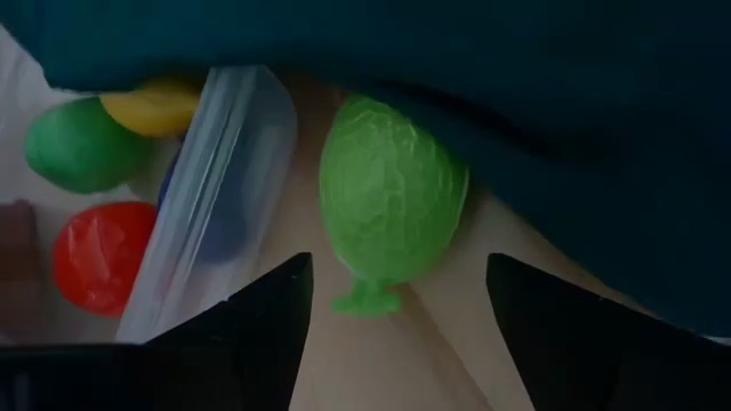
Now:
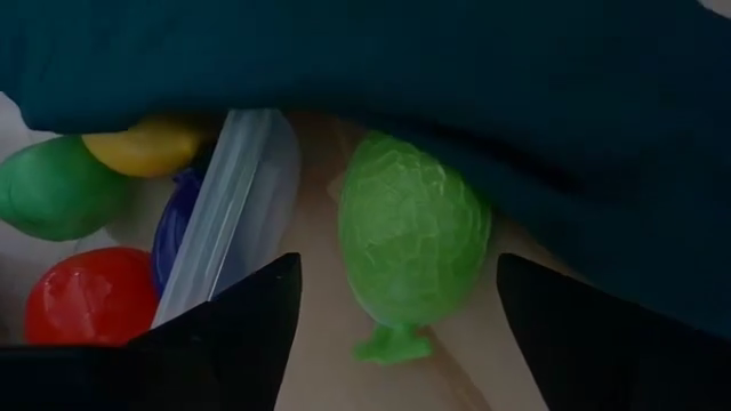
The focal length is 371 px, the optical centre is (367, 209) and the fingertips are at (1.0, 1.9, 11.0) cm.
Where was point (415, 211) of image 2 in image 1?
[384, 169]
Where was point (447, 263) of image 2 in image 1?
[414, 220]
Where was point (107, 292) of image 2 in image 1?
[121, 240]
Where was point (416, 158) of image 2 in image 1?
[389, 117]
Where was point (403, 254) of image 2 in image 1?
[371, 210]
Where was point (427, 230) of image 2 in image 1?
[395, 187]
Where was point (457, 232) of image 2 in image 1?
[425, 190]
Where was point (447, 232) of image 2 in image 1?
[414, 190]
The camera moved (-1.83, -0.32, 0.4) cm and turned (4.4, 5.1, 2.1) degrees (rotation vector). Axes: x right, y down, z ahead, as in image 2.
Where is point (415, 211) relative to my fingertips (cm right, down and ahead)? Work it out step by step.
Same point in image 1: (384, 169)
Lens distortion: small
With the camera's turn undone = (384, 169) rotated by (-4.4, -5.1, -2.1) degrees = (350, 198)
Parallax in x = 350 - 415 = -65 px
Pixels from centre = 350 - 367 = -17 px
Depth = (focal length * move right - pixels from centre * move ahead) / parallax = (371 * (-1.83) - (-17) * 0.4) / (-65) = (-678.93 - (-6.8)) / (-65) = -672.13 / (-65) = 10.3 cm
Right of the camera = (x - centre x) * depth / focal length = (415 - 367) * 10.3 / 371 = 1.3 cm
Down from the camera = (y - centre y) * depth / focal length = (211 - 209) * 10.3 / 371 = 0.1 cm
Offset = (right, down, depth) - fingertips = (1.3, 0.1, 10.3) - (1.0, 1.9, 11.0) = (0.3, -1.8, -0.7) cm
Would the fingertips close on that exact spot? no
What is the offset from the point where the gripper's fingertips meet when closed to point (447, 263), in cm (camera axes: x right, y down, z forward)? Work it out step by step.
Same point in image 1: (414, 220)
Lens distortion: small
With the camera's turn undone = (414, 220) rotated by (-4.4, -5.1, -2.1) degrees = (382, 247)
Parallax in x = 382 - 447 = -65 px
Pixels from centre = 382 - 367 = 15 px
Depth = (focal length * move right - pixels from centre * move ahead) / parallax = (371 * (-1.83) - 15 * 0.4) / (-65) = (-678.93 - 6) / (-65) = -684.93 / (-65) = 10.5 cm
Right of the camera = (x - centre x) * depth / focal length = (447 - 367) * 10.5 / 371 = 2.3 cm
Down from the camera = (y - centre y) * depth / focal length = (263 - 209) * 10.5 / 371 = 1.5 cm
Offset = (right, down, depth) - fingertips = (2.3, 1.5, 10.5) - (1.0, 1.9, 11.0) = (1.3, -0.4, -0.5) cm
Would the fingertips close on that exact spot? yes
